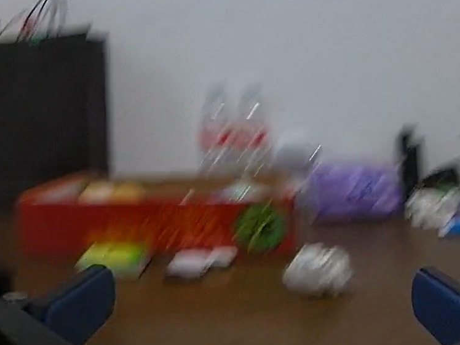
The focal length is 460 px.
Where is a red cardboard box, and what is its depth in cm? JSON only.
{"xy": [71, 213], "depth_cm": 47.7}
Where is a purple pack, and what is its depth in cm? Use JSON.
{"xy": [344, 191], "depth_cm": 68.0}
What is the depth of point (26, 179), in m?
0.74
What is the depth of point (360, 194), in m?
0.68
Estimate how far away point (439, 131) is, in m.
0.88
